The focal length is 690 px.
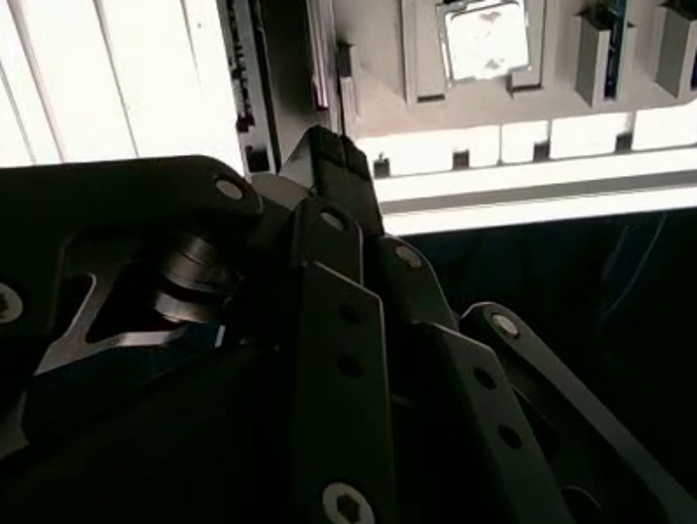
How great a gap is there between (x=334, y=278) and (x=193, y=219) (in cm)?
2.3

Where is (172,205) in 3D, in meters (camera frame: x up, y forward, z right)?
(0.008, 0.101, -0.026)

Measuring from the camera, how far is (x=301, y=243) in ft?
0.361

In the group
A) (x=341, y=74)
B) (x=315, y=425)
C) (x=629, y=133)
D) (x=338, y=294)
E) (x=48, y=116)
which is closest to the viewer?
(x=315, y=425)

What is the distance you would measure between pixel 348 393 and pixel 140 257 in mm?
40

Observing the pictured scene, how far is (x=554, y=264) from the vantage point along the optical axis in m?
1.407

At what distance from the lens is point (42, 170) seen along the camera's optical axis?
0.298ft

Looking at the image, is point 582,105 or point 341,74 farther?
point 582,105

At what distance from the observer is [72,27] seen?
304mm

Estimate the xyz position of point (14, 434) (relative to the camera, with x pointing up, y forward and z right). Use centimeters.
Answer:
(-1.8, 7.0, -3.5)

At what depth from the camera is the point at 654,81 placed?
32.4 centimetres

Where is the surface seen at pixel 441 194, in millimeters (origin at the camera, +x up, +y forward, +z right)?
(36, 368, 48)

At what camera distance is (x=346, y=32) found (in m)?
0.306

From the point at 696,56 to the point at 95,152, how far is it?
0.918 ft

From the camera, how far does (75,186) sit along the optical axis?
0.092 metres

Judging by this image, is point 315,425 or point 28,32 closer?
point 315,425

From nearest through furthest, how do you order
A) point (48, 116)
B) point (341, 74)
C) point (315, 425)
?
point (315, 425)
point (341, 74)
point (48, 116)

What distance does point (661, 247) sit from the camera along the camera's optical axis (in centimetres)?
139.8

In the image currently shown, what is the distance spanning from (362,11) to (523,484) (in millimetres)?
258

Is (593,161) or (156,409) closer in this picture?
(156,409)

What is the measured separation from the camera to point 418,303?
11.7 cm

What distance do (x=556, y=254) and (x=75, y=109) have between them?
3.915 ft

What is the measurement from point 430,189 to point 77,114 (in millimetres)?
184
